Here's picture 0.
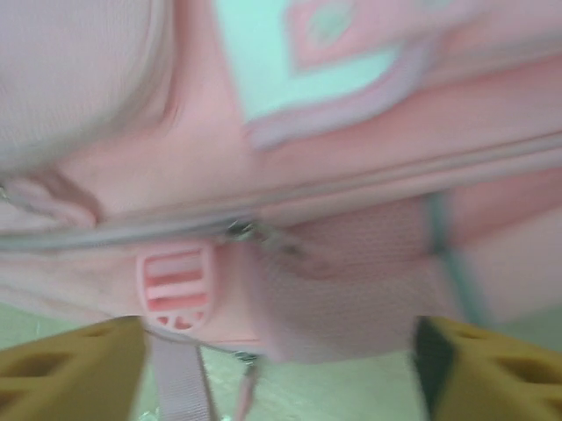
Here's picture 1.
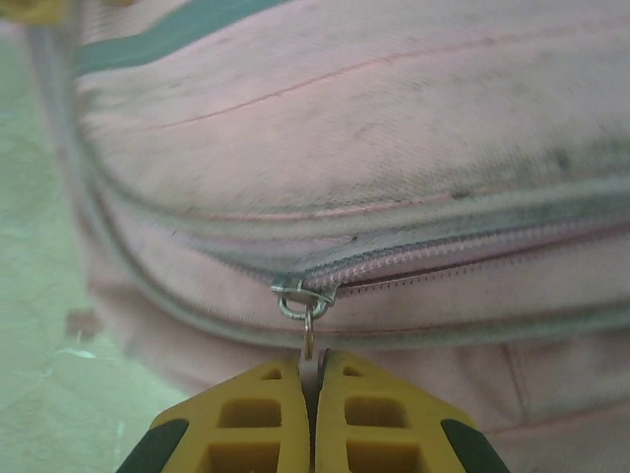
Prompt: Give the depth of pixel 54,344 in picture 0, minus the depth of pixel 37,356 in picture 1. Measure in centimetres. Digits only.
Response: -11.1

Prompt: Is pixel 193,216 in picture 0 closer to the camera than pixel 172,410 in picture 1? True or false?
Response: false

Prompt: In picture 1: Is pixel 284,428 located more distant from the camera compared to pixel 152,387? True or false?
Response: false

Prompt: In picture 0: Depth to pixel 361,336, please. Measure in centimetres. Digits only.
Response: 13.5

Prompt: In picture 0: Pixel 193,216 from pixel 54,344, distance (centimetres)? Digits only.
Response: 6.6

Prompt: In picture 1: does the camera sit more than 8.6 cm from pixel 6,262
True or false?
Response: true

